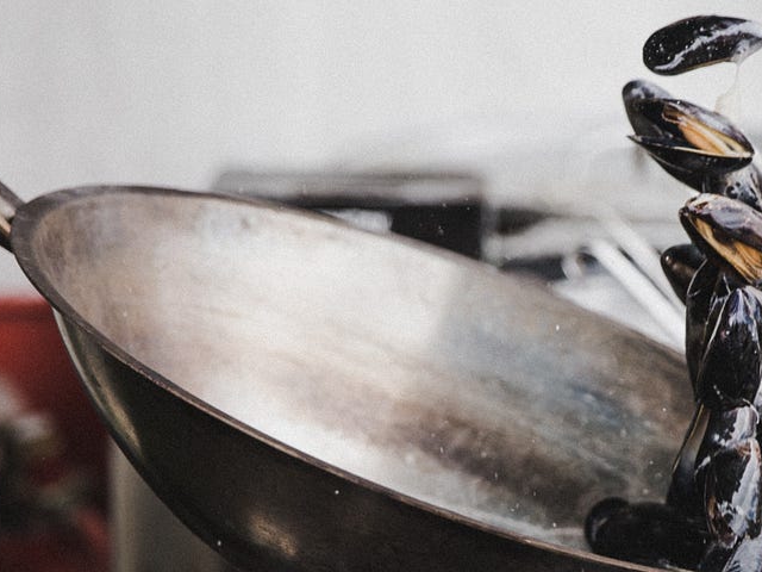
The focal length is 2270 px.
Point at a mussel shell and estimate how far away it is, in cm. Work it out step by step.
Position in the image: (684, 134)
Edges: (623, 100), (741, 167)
Apparent span = √((741 - 623)² + (167 - 100)²) = 136 px
Actual span ≈ 5.4 cm
Depth = focal length · actual span / apparent span = 2270 · 5.4 / 136 = 90.1 cm
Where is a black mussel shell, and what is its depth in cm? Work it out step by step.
Position in the image: (689, 161)
Edges: (629, 140), (747, 165)
Apparent span = √((747 - 629)² + (165 - 140)²) = 121 px
Actual span ≈ 4.9 cm
Depth = focal length · actual span / apparent span = 2270 · 4.9 / 121 = 91.9 cm
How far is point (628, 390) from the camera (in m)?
1.097
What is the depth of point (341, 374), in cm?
114.8
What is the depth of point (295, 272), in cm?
114.5
